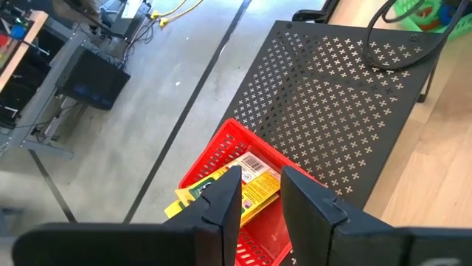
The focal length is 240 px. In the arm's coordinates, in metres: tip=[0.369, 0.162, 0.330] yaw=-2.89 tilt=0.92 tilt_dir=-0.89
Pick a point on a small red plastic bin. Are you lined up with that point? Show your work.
Small red plastic bin: pixel (264, 246)
Spot straight below the gripper: (332, 220)
Error right in the picture ≈ -0.085 m
Error up in the picture ≈ -0.025 m
Picture right, in the arm's axes = (cos(yaw), sin(yaw)) = (cos(-2.89), sin(-2.89)) = (-0.969, -0.249)
Picture up, in the arm's axes = (-sin(yaw), cos(yaw)) = (0.249, -0.969)
Move = error right * picture right + error up * picture up = -0.085 * (-0.969, -0.249) + (-0.025) * (0.249, -0.969) = (0.076, 0.045) m
New position = tip + move = (0.369, 0.162) + (0.076, 0.045) = (0.445, 0.207) m
Length of the move = sqrt(0.076^2 + 0.045^2) = 0.088 m
Lined up (within 0.02 m)? 0.088 >= 0.02, so no
